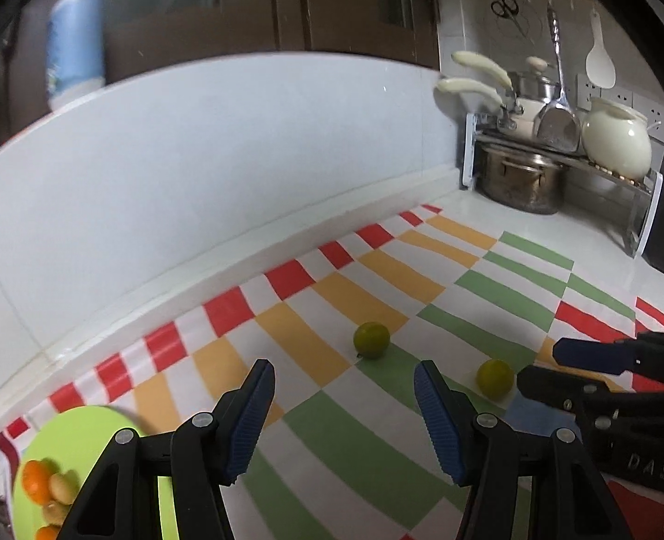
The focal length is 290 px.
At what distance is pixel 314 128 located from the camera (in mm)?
293

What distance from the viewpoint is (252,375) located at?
9.9 cm

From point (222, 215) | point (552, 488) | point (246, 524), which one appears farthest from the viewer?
point (222, 215)

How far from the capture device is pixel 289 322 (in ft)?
0.84

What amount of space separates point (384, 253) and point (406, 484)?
259mm

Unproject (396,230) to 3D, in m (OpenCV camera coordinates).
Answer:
(0.088, -0.055, 0.384)

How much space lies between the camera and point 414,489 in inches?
4.87

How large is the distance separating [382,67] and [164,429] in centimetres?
46.4

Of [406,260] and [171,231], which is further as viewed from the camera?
[406,260]

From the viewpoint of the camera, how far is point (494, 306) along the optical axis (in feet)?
0.80

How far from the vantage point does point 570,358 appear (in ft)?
0.40

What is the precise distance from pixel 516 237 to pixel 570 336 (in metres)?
0.18

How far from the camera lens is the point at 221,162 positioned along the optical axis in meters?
0.24

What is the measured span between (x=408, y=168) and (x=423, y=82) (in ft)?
0.50

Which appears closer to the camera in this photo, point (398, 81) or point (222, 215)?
point (222, 215)

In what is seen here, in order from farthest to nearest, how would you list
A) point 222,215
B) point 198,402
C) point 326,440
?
point 222,215
point 198,402
point 326,440

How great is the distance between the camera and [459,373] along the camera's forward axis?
190 millimetres

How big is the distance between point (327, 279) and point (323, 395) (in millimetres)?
143

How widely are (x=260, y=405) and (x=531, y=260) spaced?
357 mm

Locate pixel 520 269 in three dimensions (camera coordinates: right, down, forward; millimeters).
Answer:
(227, -5, 292)

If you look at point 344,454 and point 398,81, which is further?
point 398,81

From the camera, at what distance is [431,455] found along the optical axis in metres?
0.14

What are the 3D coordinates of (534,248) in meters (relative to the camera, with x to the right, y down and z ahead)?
(0.272, -0.034, 0.316)
